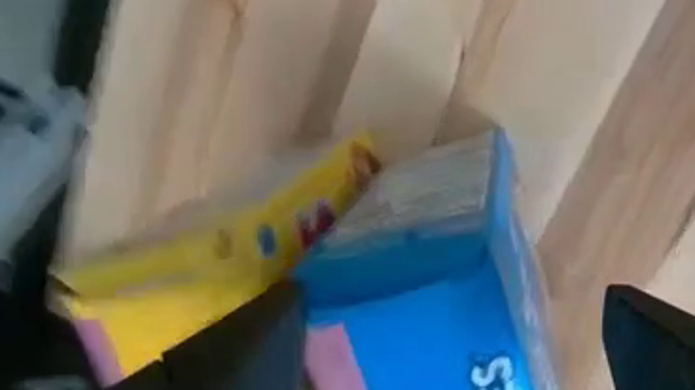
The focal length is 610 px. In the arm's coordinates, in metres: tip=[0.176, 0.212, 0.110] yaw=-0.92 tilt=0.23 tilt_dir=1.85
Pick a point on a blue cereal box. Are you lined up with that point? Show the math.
Blue cereal box: pixel (436, 377)
Going straight down, the gripper lands at: (466, 290)
Gap right in the picture ≈ -0.005 m
Gap up in the picture ≈ -0.020 m
Picture right, in the arm's axes = (cos(yaw), sin(yaw)) = (cos(-0.92), sin(-0.92)) = (0.606, -0.796)
Picture up, in the arm's axes = (-sin(yaw), cos(yaw)) = (0.796, 0.606)
Move = gap right × picture right + gap up × picture up = -0.005 × (0.606, -0.796) + (-0.020) × (0.796, 0.606) = (-0.019, -0.008) m
New position = tip + move = (0.176, 0.212) + (-0.019, -0.008) = (0.157, 0.204) m
Length of the move = √((-0.019)² + (-0.008)²) = 0.021 m
Lined up (within 0.02 m)? 0.021 ≥ 0.02, so no
